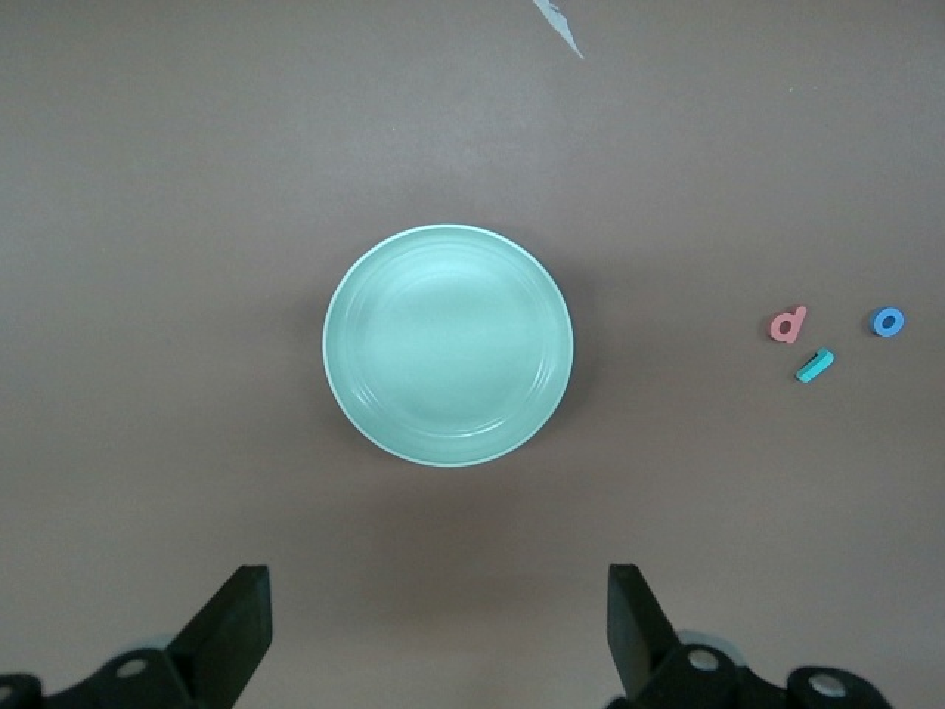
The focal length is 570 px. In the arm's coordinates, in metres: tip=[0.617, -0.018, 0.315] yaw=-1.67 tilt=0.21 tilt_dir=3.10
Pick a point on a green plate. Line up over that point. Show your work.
Green plate: at (448, 343)
Spot straight below the gripper: (459, 325)
Gap right in the picture ≈ -0.010 m
Gap up in the picture ≈ -0.015 m
Picture right, in the arm's axes = (cos(yaw), sin(yaw)) = (cos(-1.67), sin(-1.67)) = (-0.099, -0.995)
Picture up, in the arm's axes = (-sin(yaw), cos(yaw)) = (0.995, -0.099)
Move = gap right * picture right + gap up * picture up = -0.010 * (-0.099, -0.995) + (-0.015) * (0.995, -0.099) = (-0.014, 0.011) m
Goal = tip + move = (0.617, -0.018) + (-0.014, 0.011) = (0.603, -0.007) m
Length of the move = sqrt((-0.014)^2 + 0.011^2) = 0.018 m
Lined up to begin with (within 0.02 m)? 0.018 < 0.02, so yes
